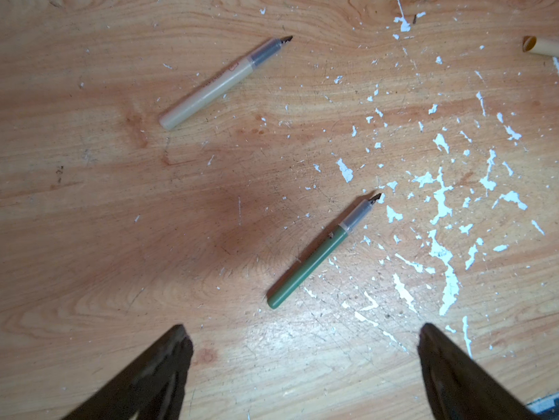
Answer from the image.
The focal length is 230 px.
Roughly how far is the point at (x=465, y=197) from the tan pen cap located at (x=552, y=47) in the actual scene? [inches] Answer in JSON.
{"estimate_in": 6.9}
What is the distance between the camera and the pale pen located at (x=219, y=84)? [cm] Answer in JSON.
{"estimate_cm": 18.1}
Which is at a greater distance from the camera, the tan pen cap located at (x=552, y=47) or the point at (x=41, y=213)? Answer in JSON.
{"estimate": "tan pen cap located at (x=552, y=47)"}
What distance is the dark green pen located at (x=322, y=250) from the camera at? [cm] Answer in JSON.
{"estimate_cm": 18.5}
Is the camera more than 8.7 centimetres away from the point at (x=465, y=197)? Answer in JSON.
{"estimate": true}
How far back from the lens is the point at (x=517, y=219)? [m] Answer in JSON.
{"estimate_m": 0.207}
